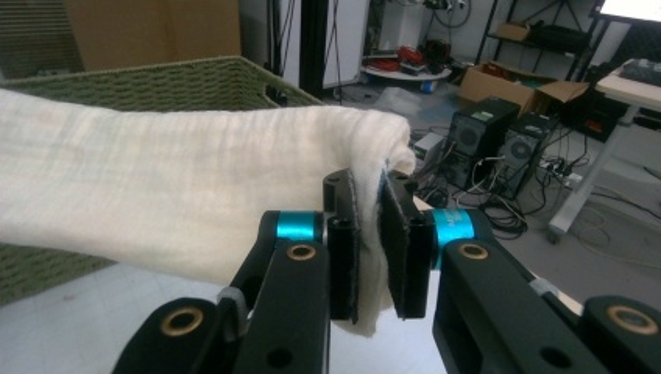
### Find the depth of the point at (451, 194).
Depth: 166.6 centimeters.

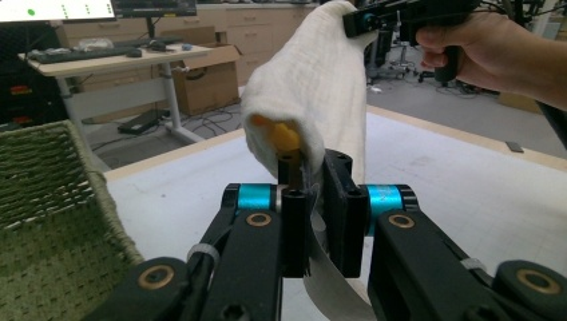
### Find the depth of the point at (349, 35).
Depth: 30.5 centimeters.

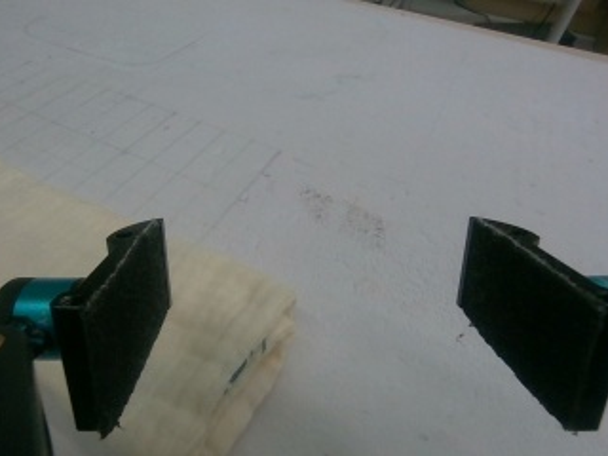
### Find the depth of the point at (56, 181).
Depth: 21.0 centimeters.

